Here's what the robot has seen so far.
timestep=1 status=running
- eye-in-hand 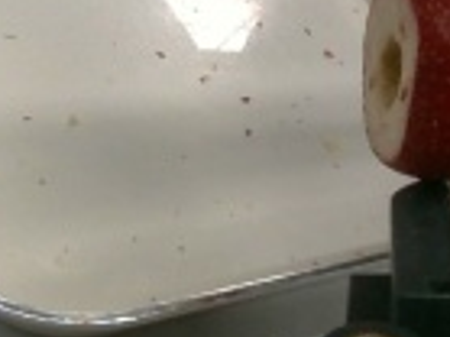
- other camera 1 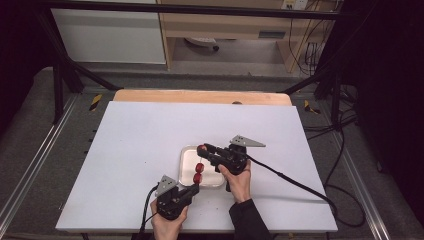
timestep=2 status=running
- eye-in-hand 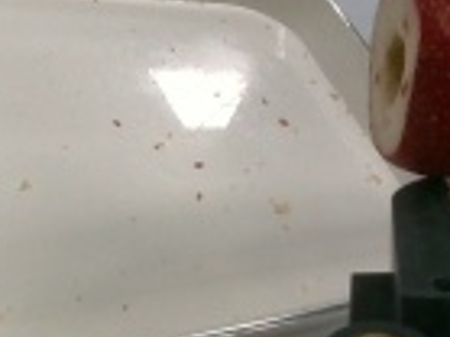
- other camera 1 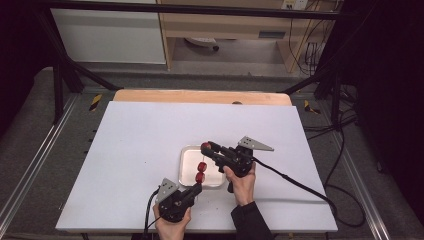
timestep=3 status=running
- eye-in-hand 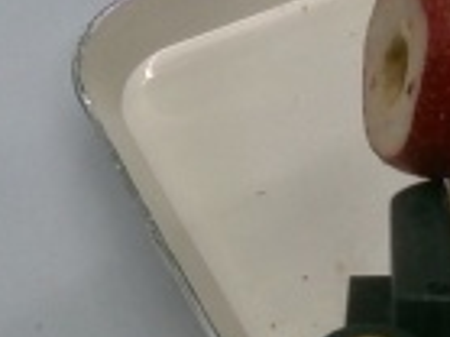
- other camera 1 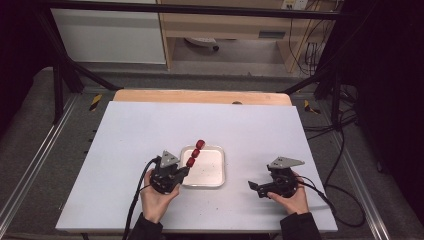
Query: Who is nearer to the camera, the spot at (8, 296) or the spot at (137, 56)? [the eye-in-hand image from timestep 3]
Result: spot at (8, 296)
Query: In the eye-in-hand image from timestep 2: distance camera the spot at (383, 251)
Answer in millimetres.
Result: 192
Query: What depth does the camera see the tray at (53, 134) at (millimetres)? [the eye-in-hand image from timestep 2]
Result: 190
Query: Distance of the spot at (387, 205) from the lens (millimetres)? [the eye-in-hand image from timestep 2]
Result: 206
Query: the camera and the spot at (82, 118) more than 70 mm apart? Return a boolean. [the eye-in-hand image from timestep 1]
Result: true
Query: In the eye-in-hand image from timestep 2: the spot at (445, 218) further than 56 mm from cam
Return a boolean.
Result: true
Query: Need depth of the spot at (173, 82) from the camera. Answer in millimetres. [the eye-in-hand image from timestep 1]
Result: 183
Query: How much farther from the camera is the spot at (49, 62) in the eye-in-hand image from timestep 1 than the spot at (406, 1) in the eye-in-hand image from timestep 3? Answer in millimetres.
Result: 85
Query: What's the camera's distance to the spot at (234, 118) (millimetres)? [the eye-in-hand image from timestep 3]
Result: 196
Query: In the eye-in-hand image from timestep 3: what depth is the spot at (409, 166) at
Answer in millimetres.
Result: 96
